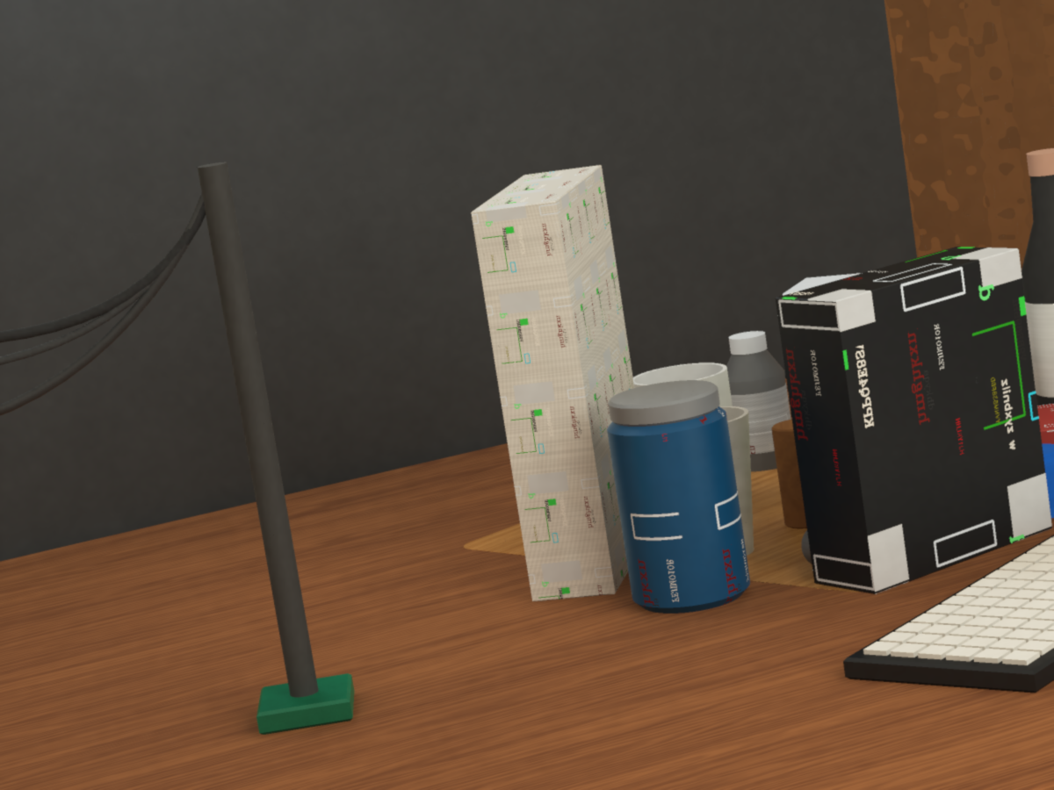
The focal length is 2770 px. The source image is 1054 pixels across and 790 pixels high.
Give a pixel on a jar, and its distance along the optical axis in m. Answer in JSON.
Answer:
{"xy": [677, 497], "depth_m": 1.861}

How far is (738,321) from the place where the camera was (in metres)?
2.620

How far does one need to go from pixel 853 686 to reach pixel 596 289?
0.452 meters

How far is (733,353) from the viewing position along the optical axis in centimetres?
226.3

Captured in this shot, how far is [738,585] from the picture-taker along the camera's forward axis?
1887 millimetres

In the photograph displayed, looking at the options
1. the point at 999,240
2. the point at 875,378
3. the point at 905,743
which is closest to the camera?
the point at 905,743

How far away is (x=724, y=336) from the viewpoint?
8.582 ft

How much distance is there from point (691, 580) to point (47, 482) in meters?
0.741

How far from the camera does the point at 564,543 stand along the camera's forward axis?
1956 millimetres

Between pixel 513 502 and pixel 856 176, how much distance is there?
0.569 metres

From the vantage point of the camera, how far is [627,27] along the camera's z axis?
254.2cm

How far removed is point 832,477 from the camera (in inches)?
73.30

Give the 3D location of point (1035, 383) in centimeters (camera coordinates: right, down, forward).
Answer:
(40.4, -0.9, 219.8)

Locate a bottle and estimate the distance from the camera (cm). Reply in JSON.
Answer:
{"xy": [758, 393], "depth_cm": 225.0}

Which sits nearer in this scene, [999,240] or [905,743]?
[905,743]

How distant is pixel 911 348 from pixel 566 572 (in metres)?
0.296

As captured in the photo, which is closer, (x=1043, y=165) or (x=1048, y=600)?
(x=1048, y=600)

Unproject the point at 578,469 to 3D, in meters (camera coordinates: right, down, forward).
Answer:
(0.036, 0.052, 1.942)

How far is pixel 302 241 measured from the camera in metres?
2.451
